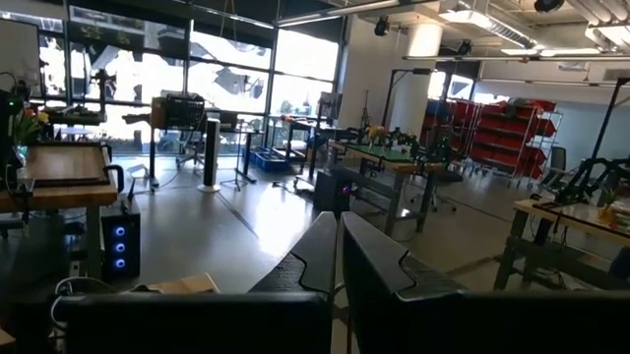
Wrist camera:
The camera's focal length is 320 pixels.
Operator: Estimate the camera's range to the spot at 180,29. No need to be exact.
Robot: approx. 463 centimeters
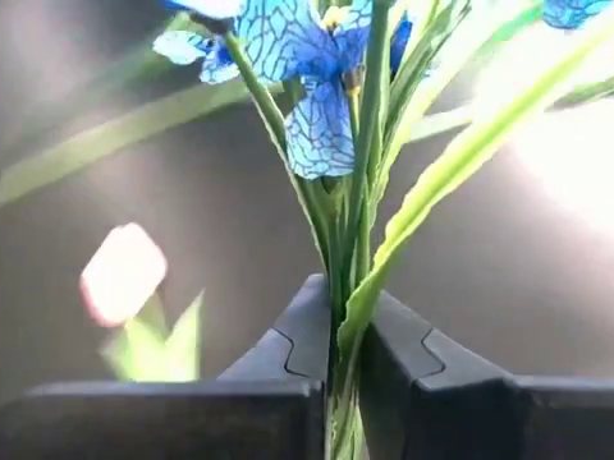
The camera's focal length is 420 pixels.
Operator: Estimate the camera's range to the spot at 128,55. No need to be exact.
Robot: approx. 36 centimeters
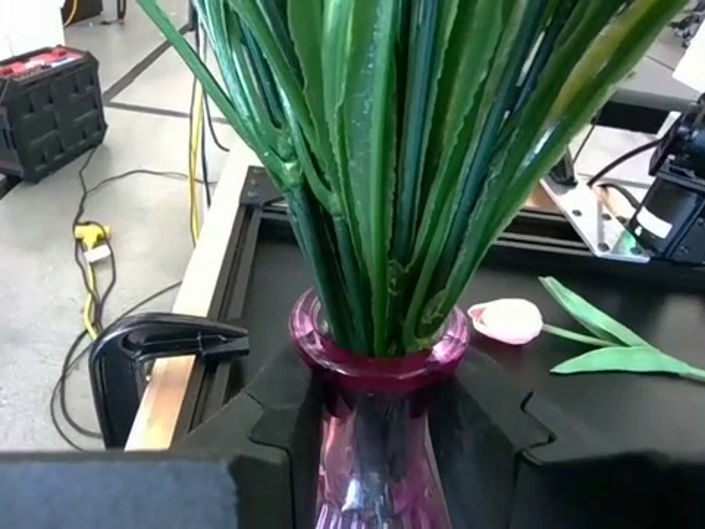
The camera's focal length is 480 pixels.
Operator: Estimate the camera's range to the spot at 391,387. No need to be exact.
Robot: approx. 8 centimeters
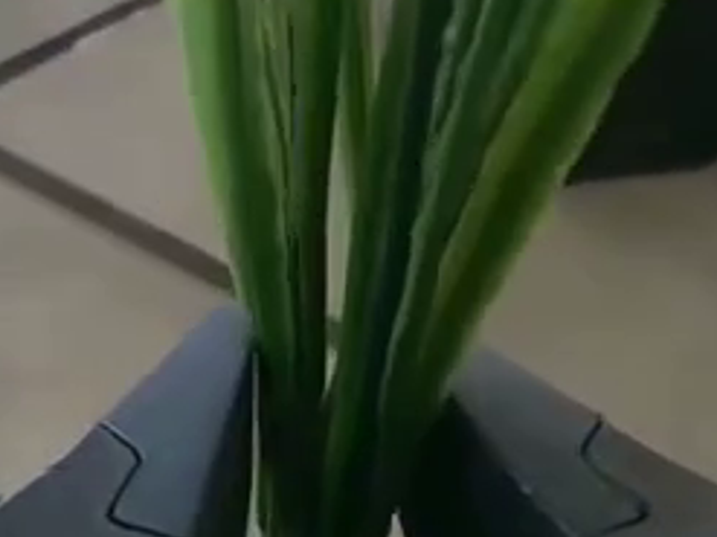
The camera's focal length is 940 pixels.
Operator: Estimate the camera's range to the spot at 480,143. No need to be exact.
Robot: approx. 8 centimeters
